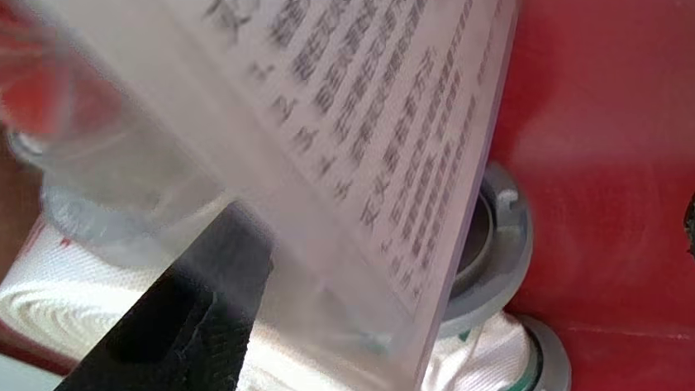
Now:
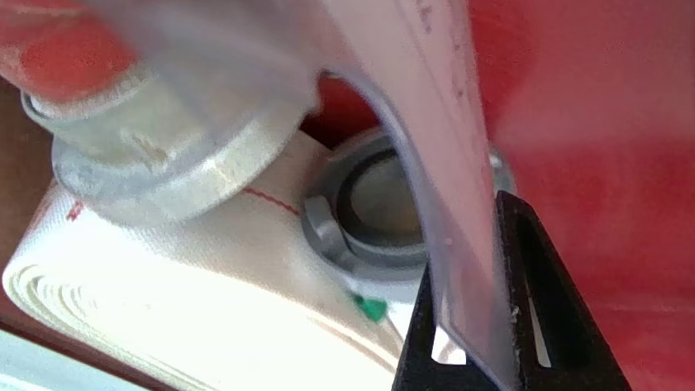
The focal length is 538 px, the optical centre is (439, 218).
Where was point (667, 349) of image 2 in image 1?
[681, 379]
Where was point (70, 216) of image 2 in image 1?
[64, 241]
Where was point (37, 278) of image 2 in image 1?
[30, 302]
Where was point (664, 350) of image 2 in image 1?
[678, 380]
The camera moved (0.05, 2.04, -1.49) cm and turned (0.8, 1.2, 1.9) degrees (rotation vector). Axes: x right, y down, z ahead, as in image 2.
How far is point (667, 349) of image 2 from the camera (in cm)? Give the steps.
In image 1: (681, 379)
Lens distortion: small
Without the rotation = (681, 379) rotated by (-0.8, -1.2, -1.9) degrees = (674, 378)
Parallax in y = 378 − 349 = 29 px
Pixels from centre = 378 − 218 = 160 px
Depth = (focal length × move down − pixels from centre × move ahead) ÷ parallax = (538 × 2.04 − 160 × (-1.49)) ÷ 29 = (1097.52 − (-238.4)) ÷ 29 = 1335.92 ÷ 29 = 46.1 cm
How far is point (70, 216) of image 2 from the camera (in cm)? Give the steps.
In image 1: (64, 241)
Lens distortion: small
Without the rotation = (64, 241) rotated by (-0.8, -1.2, -1.9) degrees = (48, 262)
Parallax in y = 262 − 216 = 46 px
Pixels from centre = 262 − 218 = 44 px
Depth = (focal length × move down − pixels from centre × move ahead) ÷ parallax = (538 × 2.04 − 44 × (-1.49)) ÷ 46 = (1097.52 − (-65.56)) ÷ 46 = 1163.08 ÷ 46 = 25.3 cm
